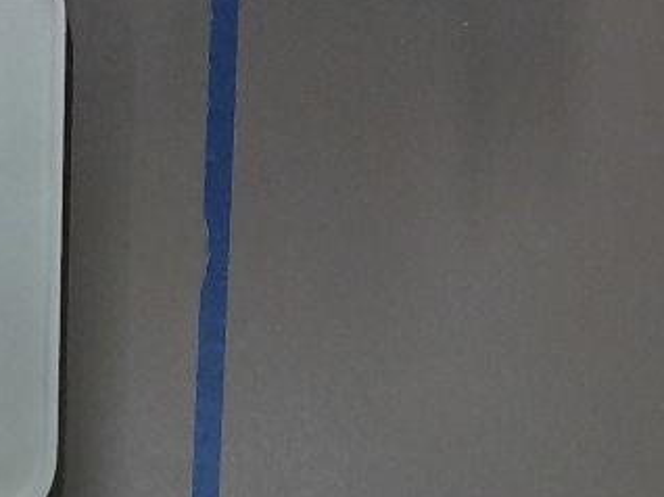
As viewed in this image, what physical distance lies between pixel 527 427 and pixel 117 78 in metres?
0.200

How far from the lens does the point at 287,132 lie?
0.351 meters

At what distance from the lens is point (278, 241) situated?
0.354 m

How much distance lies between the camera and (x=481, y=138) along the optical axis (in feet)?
1.172

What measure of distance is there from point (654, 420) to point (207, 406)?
168mm

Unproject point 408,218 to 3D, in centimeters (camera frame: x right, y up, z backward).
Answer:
(2.8, 1.1, -35.8)

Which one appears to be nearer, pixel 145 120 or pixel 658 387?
pixel 145 120

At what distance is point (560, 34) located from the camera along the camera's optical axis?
356 mm

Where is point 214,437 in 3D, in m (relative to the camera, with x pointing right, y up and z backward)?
(-0.044, -0.071, -0.359)

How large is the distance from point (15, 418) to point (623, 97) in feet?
0.830

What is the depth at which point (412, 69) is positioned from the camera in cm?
35.3

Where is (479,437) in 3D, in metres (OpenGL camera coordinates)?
(0.055, -0.071, -0.366)

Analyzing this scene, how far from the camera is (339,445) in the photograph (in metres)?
0.363

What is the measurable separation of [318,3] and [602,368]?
6.75 inches

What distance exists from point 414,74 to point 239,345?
0.389 ft

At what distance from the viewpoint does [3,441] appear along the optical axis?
35.0 centimetres

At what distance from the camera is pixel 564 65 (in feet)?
1.172

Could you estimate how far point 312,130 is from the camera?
0.352 metres

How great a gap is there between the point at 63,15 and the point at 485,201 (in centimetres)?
16.6
